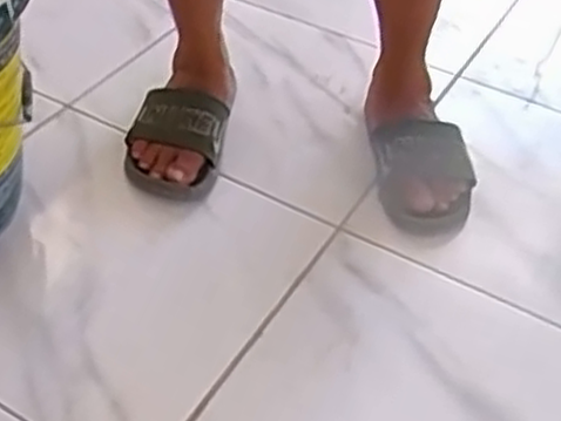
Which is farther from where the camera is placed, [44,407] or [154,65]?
[154,65]

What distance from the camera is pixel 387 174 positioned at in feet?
3.603

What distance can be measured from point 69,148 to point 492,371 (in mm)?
584

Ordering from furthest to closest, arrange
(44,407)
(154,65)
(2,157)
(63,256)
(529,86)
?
1. (529,86)
2. (154,65)
3. (63,256)
4. (2,157)
5. (44,407)

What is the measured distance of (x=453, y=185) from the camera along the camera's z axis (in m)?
1.090

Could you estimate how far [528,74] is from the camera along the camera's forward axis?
55.27 inches

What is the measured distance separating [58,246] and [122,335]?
0.184 metres

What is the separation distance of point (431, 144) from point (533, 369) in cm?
30.8

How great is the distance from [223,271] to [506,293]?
0.309m

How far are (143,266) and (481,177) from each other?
45.2 cm

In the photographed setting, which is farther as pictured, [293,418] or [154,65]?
[154,65]

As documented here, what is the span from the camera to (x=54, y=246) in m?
1.020

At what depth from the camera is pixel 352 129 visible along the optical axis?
118.9cm

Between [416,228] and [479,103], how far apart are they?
0.322 metres

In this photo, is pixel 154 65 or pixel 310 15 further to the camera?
pixel 310 15

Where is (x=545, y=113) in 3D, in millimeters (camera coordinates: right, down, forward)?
(375, -140, 1292)

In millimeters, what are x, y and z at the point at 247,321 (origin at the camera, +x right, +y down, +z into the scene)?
(-35, 114, 931)

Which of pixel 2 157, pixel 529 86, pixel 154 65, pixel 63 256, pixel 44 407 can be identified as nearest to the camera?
pixel 44 407

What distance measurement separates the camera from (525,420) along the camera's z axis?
0.879 metres

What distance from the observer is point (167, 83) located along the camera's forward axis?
3.787 feet

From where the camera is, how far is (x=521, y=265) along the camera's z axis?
3.406 feet

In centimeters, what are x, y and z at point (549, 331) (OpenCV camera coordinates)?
(27.9, 12.4, 97.1)

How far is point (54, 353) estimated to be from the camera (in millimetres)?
870
